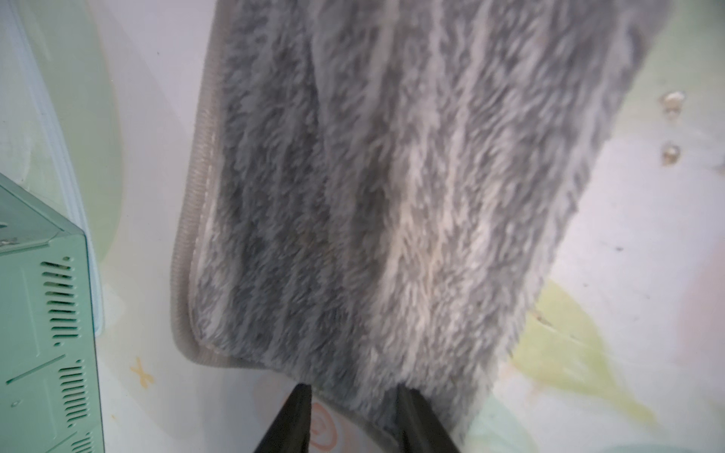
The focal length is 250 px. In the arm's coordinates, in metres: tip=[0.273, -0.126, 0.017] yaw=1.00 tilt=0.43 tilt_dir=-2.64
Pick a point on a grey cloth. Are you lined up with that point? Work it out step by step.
Grey cloth: at (401, 137)
Where the gripper would land: (357, 379)
Offset right in the image ≈ 0.013 m
Offset up in the image ≈ 0.080 m
Image right, in the arm's axes = (cos(yaw), sin(yaw)) = (cos(1.00), sin(1.00)) = (0.540, 0.841)
Image up, in the arm's axes = (-sin(yaw), cos(yaw)) = (-0.841, 0.540)
Move = offset right × image right + offset up × image up = 0.013 × (0.540, 0.841) + 0.080 × (-0.841, 0.540) = (-0.060, 0.054) m
Target = tip + move = (0.273, -0.126) + (-0.060, 0.054) = (0.213, -0.072) m
Length of the move = √((-0.060)² + 0.054²) = 0.081 m
Lined up (within 0.02 m)? 0.081 ≥ 0.02, so no
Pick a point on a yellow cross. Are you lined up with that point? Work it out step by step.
Yellow cross: at (147, 379)
Where the gripper would land: (357, 379)
Offset right in the image ≈ -0.148 m
Offset up in the image ≈ -0.053 m
Image right, in the arm's axes = (cos(yaw), sin(yaw)) = (cos(1.00), sin(1.00)) = (0.540, 0.841)
Image up, in the arm's axes = (-sin(yaw), cos(yaw)) = (-0.841, 0.540)
Move = offset right × image right + offset up × image up = -0.148 × (0.540, 0.841) + (-0.053) × (-0.841, 0.540) = (-0.035, -0.153) m
Target = tip + move = (0.273, -0.126) + (-0.035, -0.153) = (0.238, -0.279) m
Length of the move = √((-0.035)² + (-0.153)²) = 0.157 m
Lined up (within 0.02 m)? 0.157 ≥ 0.02, so no
